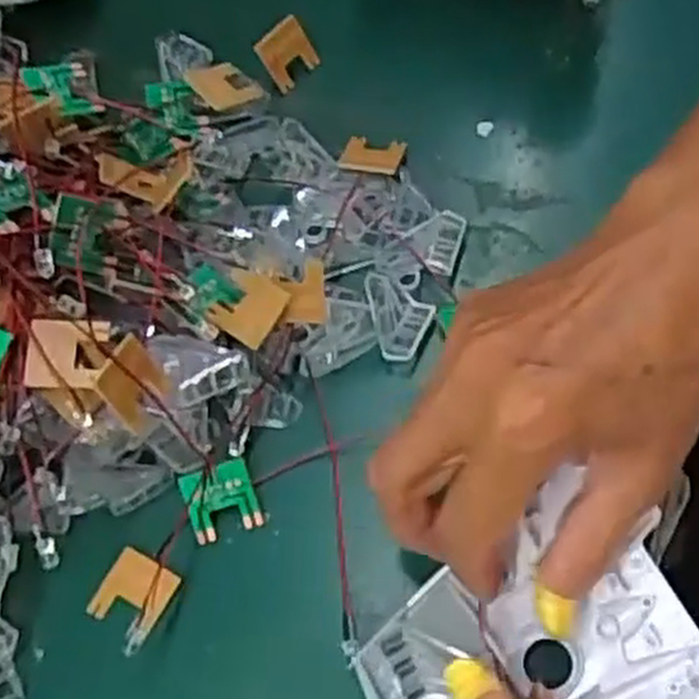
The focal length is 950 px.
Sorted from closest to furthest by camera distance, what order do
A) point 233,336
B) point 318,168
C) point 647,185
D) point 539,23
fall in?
point 647,185 → point 233,336 → point 318,168 → point 539,23

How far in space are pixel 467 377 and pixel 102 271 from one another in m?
0.151

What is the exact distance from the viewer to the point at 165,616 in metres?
0.340

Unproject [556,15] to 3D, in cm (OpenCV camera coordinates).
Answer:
(9.9, -16.0, 44.7)

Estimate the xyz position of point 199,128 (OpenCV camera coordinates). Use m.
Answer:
(-0.066, -0.098, 0.425)

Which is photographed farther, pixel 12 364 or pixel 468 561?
pixel 12 364

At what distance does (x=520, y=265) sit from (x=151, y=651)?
0.201 m

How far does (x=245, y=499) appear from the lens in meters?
0.349

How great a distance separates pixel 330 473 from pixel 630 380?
0.436 feet

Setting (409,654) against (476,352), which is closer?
(476,352)

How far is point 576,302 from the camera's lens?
0.270 metres

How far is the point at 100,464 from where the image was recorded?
0.345m

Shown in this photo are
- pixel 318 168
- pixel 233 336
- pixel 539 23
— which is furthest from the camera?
pixel 539 23

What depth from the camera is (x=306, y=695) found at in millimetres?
326

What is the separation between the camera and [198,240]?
0.385 m

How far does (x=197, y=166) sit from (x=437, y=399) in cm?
18.8

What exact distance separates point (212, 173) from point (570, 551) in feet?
0.739

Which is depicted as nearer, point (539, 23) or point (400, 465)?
point (400, 465)

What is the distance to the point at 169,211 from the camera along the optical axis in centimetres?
39.1

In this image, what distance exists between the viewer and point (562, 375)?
10.11 inches

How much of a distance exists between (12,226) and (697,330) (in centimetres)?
22.3

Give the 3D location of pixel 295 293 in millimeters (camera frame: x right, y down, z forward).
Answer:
(-20, -21, 361)

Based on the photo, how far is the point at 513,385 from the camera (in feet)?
0.843
